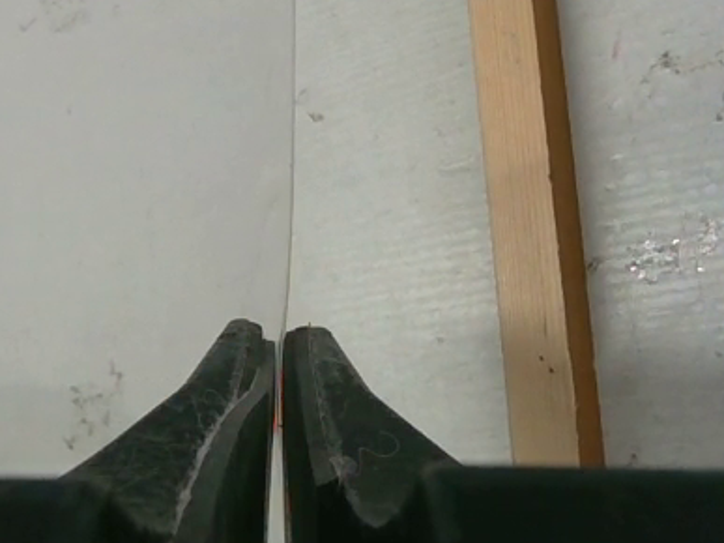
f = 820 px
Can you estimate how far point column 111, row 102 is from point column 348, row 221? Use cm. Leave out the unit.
10.4
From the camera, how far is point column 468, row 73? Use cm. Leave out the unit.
20.8
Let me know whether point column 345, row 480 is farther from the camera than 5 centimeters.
yes
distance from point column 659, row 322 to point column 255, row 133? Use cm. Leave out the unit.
12.3
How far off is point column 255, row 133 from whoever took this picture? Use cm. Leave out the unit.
24.0
